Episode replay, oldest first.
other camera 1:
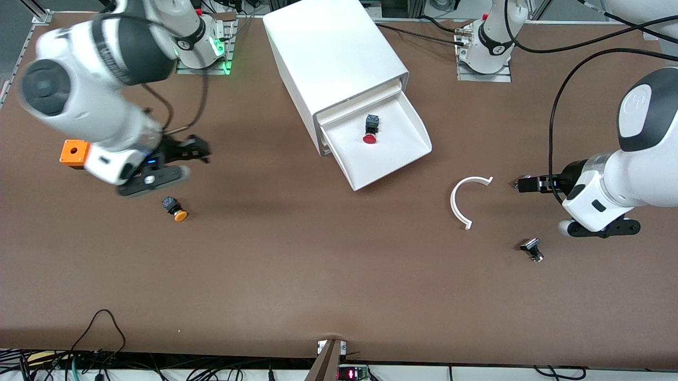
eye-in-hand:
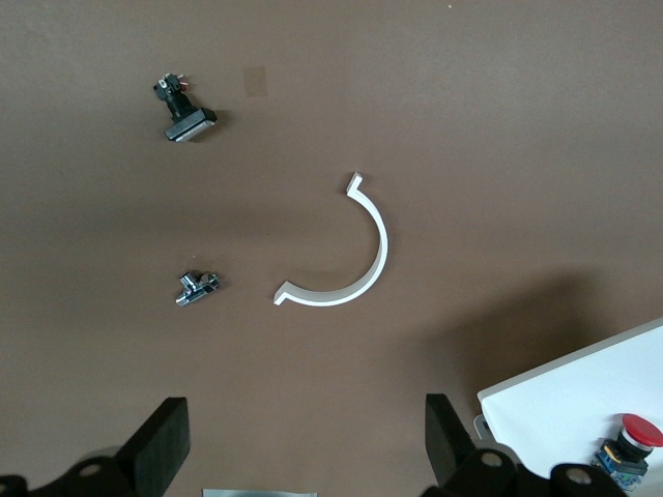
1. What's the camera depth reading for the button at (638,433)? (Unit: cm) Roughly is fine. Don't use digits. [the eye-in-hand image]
Forty-one centimetres.
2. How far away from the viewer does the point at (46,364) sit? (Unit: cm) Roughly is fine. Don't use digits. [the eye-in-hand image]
Fifty-seven centimetres.
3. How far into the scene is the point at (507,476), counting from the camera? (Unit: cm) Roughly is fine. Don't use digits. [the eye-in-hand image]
Ten centimetres.
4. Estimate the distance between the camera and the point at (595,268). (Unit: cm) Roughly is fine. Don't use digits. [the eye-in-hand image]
Fifty-three centimetres.
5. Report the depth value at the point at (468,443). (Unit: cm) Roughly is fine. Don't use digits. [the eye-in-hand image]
Twelve centimetres.
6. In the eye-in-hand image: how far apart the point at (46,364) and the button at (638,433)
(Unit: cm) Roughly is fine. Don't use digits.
Seventy-four centimetres.
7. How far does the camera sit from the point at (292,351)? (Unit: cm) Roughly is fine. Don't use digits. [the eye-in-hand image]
Fifty-seven centimetres.
